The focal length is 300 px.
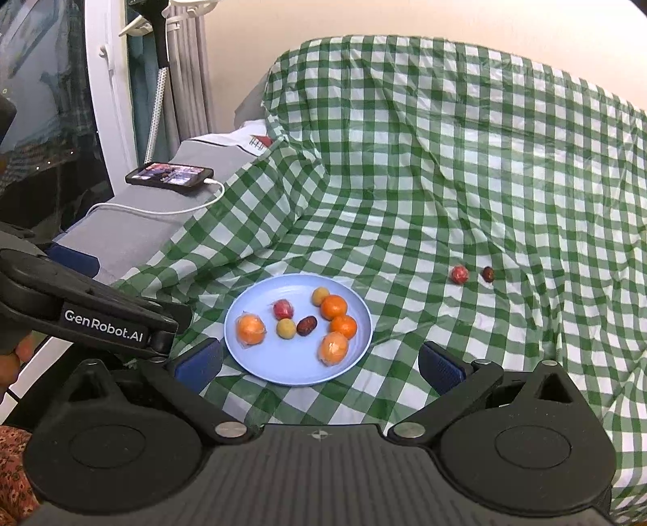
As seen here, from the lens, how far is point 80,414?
0.048 meters

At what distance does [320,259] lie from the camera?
1.775ft

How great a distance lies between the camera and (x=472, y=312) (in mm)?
435

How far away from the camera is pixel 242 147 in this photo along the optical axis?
59.2 centimetres

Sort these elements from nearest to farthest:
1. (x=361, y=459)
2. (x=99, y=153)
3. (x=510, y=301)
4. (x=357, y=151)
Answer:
(x=361, y=459) < (x=510, y=301) < (x=357, y=151) < (x=99, y=153)

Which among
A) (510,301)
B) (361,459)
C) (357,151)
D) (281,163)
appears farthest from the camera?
(357,151)

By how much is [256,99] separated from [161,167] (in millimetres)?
434

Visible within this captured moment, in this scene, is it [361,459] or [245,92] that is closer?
[361,459]

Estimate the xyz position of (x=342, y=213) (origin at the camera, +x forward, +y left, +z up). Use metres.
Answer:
(0.675, -0.045, 0.132)

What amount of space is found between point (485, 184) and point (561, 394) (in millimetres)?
653

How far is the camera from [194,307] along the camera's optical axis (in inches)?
16.80

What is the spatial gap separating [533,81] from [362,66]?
441 mm

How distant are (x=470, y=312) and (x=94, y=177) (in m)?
1.382

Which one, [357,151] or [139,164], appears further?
[139,164]

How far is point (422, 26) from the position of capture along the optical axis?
0.632 m

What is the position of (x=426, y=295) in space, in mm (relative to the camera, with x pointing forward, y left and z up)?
(477, -171, -39)

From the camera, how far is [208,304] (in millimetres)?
449

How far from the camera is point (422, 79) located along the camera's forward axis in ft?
1.947

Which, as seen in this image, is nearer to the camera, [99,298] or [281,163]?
[99,298]

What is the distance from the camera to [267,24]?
2.505 ft

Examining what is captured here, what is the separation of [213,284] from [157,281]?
0.134 metres

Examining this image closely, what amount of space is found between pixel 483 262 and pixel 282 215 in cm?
41.0

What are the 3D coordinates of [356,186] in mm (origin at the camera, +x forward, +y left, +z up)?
(708, -82, 204)
